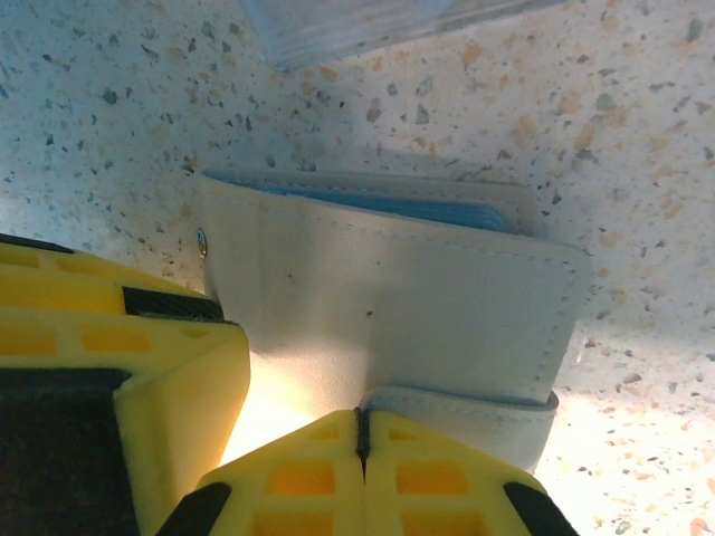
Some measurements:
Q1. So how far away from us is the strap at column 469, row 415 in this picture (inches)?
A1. I'd estimate 3.5 in.

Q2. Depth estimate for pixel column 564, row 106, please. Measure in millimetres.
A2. Estimated at 80 mm.

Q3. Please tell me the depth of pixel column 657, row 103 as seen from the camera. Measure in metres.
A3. Pixel column 657, row 103 sits about 0.077 m away.

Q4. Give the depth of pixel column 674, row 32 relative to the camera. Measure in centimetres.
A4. About 7.2 cm from the camera.

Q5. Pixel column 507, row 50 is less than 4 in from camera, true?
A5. yep

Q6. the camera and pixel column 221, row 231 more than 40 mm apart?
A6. yep

